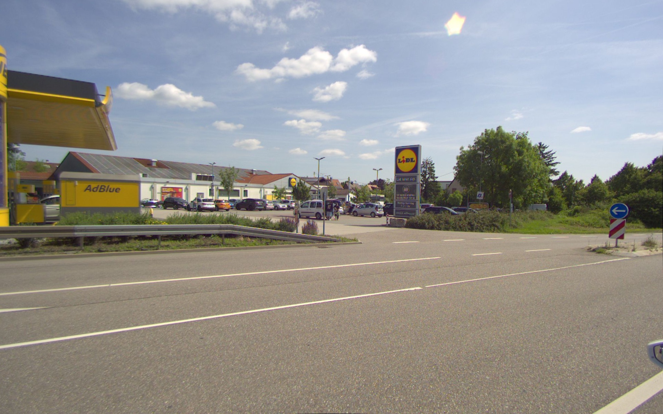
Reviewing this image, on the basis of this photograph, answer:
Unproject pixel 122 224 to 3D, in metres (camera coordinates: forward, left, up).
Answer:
(10.24, 6.36, -0.44)

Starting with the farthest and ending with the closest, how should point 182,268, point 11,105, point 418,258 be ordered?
point 11,105 → point 418,258 → point 182,268

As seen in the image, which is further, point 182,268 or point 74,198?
point 74,198

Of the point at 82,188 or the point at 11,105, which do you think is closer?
the point at 11,105

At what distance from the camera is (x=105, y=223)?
998cm

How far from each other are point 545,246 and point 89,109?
20.0 metres

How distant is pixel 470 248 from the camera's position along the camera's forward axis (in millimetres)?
12285

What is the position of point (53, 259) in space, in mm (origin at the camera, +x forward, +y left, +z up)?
(8720, 7208, -1228)

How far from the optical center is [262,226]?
1391 cm

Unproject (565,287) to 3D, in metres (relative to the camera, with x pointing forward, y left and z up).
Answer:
(6.48, -4.42, -1.42)

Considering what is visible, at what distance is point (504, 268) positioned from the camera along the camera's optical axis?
8.55 meters

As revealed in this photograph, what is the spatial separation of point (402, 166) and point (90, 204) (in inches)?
786

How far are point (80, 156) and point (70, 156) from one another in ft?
9.21

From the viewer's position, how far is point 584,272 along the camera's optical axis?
8165 mm

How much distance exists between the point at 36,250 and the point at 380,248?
10.1 metres

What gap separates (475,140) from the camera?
99.9ft

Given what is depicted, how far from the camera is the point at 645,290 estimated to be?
6416 mm

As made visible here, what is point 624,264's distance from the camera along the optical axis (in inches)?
373

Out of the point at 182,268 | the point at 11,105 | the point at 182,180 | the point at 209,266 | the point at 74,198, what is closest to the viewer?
the point at 182,268

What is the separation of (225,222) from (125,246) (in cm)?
302

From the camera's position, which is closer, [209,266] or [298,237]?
[209,266]

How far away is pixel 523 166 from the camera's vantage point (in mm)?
28549

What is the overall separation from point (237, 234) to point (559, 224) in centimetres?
2760
